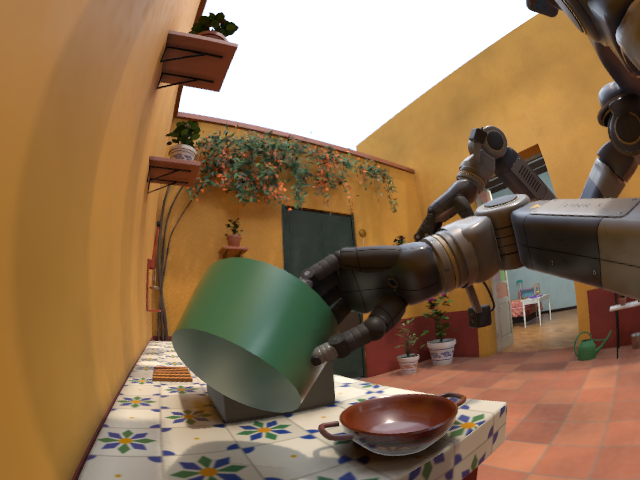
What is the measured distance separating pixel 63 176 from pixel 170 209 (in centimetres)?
269.4

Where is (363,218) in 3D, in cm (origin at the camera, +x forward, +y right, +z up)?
(395.7, 59.8, 29.6)

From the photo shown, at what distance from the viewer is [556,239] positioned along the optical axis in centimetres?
17.1

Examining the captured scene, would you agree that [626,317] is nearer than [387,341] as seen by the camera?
Yes

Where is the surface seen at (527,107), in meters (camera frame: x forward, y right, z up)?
(2.937, 2.802, 1.789)

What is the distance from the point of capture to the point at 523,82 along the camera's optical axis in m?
2.93

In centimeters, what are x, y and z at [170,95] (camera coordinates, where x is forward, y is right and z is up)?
(170.0, -106.2, 102.7)

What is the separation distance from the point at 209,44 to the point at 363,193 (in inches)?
134.86

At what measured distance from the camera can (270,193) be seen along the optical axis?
3048 mm

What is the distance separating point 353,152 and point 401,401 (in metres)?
4.06

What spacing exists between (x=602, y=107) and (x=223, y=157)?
3.06 m

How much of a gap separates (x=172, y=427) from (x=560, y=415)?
2.09 m

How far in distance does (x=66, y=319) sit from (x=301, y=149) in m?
3.59

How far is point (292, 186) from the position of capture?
326.7 cm

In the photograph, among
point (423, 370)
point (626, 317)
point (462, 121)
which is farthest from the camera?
point (462, 121)

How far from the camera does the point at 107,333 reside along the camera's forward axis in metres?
0.48

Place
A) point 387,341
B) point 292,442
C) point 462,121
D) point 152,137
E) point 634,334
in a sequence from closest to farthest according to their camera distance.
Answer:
point 292,442 → point 152,137 → point 634,334 → point 387,341 → point 462,121

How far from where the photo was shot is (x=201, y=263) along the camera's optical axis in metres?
2.72

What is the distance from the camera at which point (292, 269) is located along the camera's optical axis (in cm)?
324.3

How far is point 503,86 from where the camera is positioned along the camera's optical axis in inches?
127.01

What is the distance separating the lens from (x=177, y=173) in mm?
1336

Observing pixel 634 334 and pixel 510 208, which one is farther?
pixel 634 334

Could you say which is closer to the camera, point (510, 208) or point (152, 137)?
point (510, 208)
